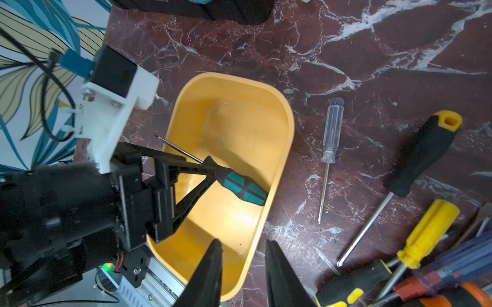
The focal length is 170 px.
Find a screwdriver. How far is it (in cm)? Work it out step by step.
Location: (335, 109)
Endpoints: (319, 223), (337, 97)
Apparent size = sqrt((337 - 319)^2 + (223 - 97)^2) = 127 px
Actual size: about 14.7 cm
Depth = focal length * actual size / apparent size = 170 * 14.7 / 127 = 19.7 cm
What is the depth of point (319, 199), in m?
0.221
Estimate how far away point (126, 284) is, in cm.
34.5
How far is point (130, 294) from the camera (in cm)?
33.8
